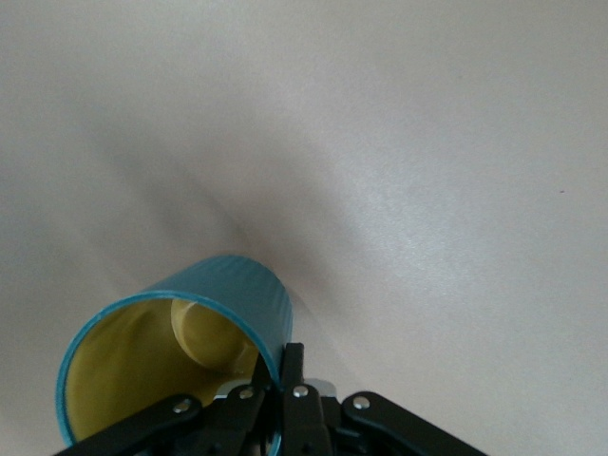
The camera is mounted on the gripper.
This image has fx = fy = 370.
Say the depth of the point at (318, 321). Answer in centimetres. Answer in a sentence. Relative to the camera, the point at (318, 321) sits at a depth of 23.8 cm.
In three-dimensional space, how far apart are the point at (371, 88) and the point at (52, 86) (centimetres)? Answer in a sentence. The Euclidean distance from the point at (371, 88) to the point at (52, 86) measures 20.0 cm.
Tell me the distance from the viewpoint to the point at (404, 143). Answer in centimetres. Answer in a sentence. The depth of the point at (404, 143) is 22.4 cm.
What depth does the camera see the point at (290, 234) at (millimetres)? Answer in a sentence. The point at (290, 234) lies at roughly 233 mm from the camera.
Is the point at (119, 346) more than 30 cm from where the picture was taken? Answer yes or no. no
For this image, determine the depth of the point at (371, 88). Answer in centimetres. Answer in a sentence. The z-distance from the camera to the point at (371, 88) is 22.1 cm.
